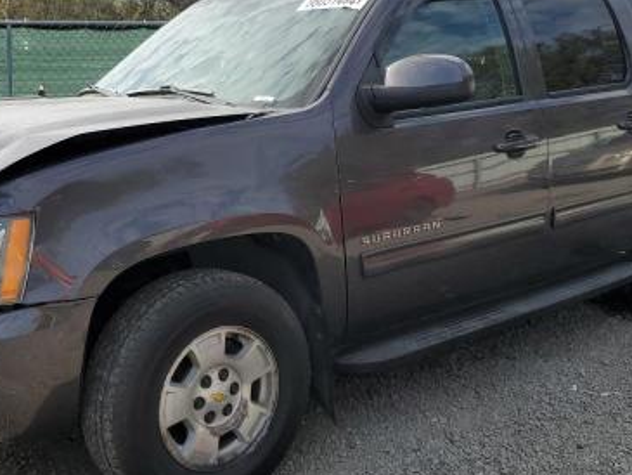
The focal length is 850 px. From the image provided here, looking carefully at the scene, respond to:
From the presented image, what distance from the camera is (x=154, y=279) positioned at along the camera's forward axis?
9.46ft

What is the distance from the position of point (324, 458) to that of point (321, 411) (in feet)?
1.52

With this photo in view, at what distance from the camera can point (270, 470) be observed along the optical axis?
3120mm

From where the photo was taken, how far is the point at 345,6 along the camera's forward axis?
356 cm

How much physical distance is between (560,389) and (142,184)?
2.43 meters

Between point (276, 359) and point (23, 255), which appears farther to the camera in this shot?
point (276, 359)

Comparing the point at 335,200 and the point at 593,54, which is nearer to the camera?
the point at 335,200

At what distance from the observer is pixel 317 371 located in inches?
130

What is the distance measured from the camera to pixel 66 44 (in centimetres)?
793

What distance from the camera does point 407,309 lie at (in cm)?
356

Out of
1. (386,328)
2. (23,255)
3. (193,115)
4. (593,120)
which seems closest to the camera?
(23,255)

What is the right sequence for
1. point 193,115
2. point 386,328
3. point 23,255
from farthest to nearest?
point 386,328 → point 193,115 → point 23,255

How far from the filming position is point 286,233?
3049mm

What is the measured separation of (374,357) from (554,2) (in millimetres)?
2097

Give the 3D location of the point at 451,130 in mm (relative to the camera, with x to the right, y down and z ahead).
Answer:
(558, -441, 3551)

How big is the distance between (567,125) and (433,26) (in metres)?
0.89

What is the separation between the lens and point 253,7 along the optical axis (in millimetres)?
3993

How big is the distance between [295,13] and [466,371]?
1.96 meters

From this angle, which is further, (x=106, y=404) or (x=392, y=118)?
(x=392, y=118)

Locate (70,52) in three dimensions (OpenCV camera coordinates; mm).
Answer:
(-2337, -1752, 7981)

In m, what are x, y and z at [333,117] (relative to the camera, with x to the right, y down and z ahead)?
(0.06, -0.45, 3.19)

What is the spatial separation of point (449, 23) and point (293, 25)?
685 mm

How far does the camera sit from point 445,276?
11.9 feet
